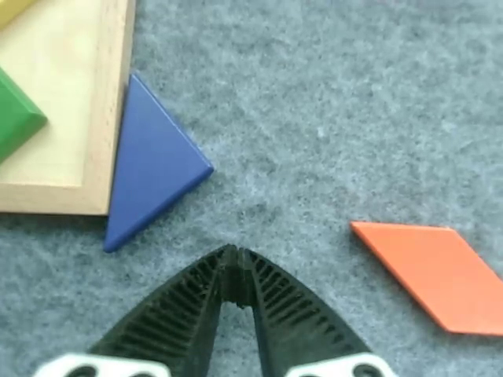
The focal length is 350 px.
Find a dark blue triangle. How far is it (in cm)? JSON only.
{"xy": [150, 161], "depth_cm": 12.7}
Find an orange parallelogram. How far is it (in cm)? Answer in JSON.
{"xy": [432, 271], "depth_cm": 12.4}
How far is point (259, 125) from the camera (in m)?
0.138
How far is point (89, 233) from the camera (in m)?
0.131
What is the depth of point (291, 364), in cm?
7.7
